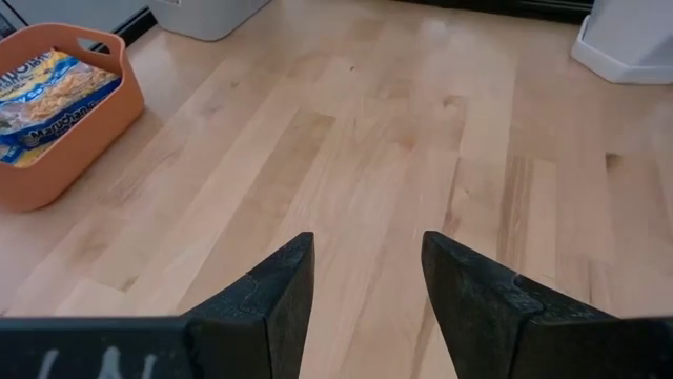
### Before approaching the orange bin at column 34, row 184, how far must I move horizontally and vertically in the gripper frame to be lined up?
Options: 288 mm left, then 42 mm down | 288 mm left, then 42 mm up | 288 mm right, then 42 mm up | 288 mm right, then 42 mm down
288 mm left, then 42 mm down

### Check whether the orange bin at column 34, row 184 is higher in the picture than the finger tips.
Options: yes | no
yes

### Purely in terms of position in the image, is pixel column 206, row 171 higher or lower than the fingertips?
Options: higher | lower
higher

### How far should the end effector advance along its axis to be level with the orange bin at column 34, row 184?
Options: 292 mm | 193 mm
193 mm

